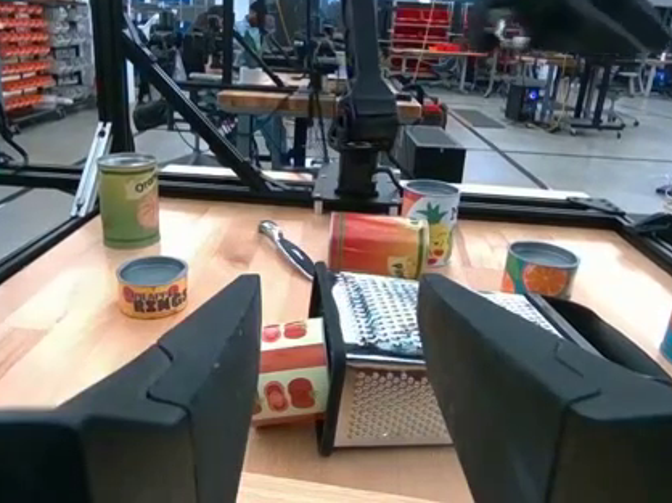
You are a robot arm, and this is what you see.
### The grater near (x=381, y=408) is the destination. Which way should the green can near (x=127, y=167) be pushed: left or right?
right

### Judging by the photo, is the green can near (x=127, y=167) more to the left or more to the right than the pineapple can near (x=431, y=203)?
left

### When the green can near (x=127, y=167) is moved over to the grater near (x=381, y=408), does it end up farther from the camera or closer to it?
closer

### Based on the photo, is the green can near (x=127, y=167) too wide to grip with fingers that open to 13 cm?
nope

